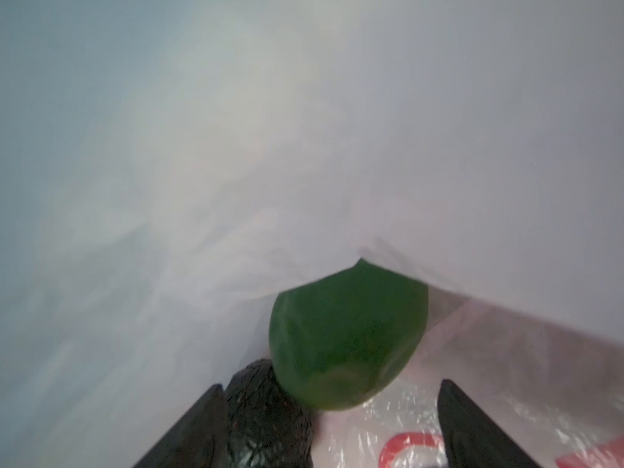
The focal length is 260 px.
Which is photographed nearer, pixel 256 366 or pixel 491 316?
pixel 491 316

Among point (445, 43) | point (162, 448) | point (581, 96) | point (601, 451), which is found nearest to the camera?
point (162, 448)

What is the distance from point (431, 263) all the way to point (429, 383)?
58 mm

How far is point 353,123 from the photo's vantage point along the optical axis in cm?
18.5

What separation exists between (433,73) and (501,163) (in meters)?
0.067

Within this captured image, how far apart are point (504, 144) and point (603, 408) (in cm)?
11.3

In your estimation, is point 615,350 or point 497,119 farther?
point 497,119

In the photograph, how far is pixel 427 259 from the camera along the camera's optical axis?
141mm

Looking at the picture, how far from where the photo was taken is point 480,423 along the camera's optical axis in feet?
0.225

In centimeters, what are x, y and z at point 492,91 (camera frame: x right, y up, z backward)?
(9.6, 7.1, -13.7)

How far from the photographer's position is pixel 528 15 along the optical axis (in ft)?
0.440

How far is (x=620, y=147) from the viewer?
0.106m

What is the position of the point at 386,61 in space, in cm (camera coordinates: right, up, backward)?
(5.0, 10.8, -17.6)

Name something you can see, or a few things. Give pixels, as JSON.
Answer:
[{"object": "green fruit", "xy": [349, 336]}]

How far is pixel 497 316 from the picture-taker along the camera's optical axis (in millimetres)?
120

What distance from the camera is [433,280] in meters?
0.138

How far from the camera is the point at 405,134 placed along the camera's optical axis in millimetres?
160
